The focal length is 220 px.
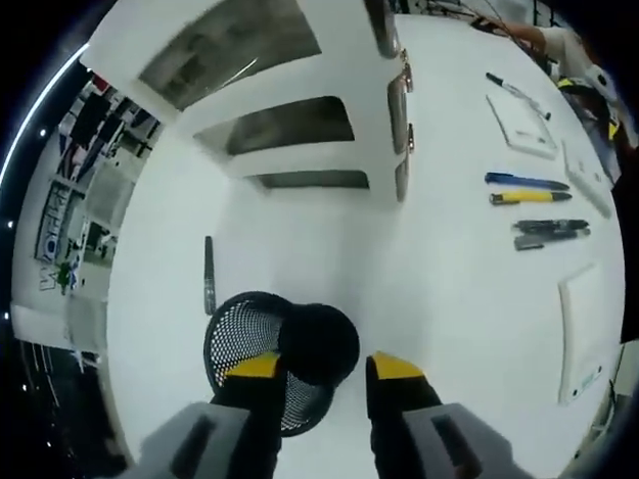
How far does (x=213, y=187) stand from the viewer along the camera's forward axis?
0.304 metres

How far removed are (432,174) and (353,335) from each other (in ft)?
0.576

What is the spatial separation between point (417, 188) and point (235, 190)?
23.1 centimetres

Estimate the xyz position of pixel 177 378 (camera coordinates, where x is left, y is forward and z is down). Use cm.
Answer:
(23.3, 23.6, 21.6)

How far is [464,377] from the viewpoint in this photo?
0.128m

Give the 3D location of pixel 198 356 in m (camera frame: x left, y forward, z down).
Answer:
(0.168, 0.229, 0.157)

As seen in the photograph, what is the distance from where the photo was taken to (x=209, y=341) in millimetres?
116

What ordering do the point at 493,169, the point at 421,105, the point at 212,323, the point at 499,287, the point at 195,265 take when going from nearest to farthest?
the point at 212,323, the point at 499,287, the point at 493,169, the point at 421,105, the point at 195,265

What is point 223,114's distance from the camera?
11.1 cm

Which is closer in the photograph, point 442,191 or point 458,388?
point 458,388

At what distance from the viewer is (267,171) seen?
18.0 centimetres

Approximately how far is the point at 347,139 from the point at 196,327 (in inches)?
11.19

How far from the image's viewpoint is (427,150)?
7.89 inches

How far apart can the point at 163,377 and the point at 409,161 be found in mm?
499

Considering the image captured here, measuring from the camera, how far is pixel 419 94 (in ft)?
0.744

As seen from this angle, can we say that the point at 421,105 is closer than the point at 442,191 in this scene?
No

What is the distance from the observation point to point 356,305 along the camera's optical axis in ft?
0.601

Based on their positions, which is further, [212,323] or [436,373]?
[436,373]

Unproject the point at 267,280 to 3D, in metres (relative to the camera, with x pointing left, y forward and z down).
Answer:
(0.056, 0.222, 0.043)

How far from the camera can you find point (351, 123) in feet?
0.338

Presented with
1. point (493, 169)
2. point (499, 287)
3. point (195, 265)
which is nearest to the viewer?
point (499, 287)

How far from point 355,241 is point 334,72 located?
15.1cm

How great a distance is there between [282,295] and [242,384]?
0.452ft
